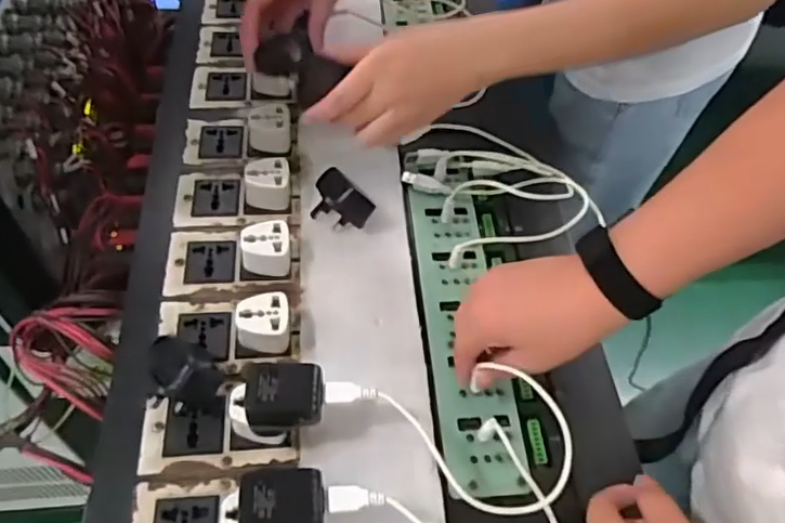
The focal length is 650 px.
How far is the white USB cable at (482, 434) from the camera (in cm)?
44.2
